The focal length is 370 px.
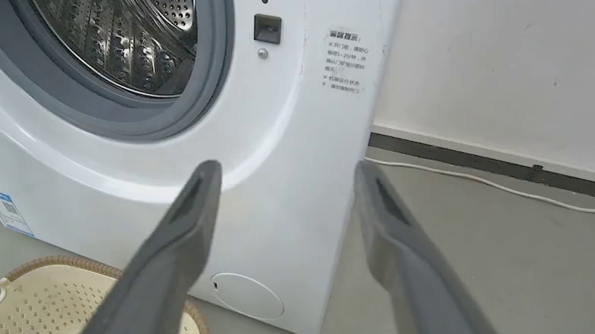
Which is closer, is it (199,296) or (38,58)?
(38,58)

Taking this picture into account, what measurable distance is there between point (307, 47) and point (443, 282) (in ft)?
0.75

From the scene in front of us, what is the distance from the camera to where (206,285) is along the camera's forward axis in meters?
0.55

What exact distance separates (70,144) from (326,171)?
1.146ft

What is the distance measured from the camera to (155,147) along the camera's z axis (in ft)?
1.39

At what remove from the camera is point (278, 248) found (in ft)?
1.44

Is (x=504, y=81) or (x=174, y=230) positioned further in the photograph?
(x=504, y=81)

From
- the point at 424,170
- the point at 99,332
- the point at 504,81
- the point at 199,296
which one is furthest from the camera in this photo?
the point at 424,170

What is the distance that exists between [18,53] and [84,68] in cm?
8.3

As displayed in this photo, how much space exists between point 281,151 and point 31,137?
0.37 metres

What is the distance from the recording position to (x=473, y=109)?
0.82 m

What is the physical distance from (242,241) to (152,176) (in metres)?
0.14

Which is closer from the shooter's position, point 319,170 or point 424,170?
point 319,170

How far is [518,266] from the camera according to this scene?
2.364ft

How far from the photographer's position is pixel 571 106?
0.76 m

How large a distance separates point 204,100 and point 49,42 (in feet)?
0.91

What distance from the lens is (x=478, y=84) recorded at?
2.576 ft

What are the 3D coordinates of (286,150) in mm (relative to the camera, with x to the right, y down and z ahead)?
(-11, -16, 341)

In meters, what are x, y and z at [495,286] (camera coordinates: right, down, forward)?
(0.352, 0.213, 0.687)

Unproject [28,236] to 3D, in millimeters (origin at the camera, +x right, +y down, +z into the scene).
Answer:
(-518, 135, 683)

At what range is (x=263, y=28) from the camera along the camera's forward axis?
29.5 cm

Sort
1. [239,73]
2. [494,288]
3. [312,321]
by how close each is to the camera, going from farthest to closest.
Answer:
[494,288] > [312,321] > [239,73]

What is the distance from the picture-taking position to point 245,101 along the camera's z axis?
1.132ft
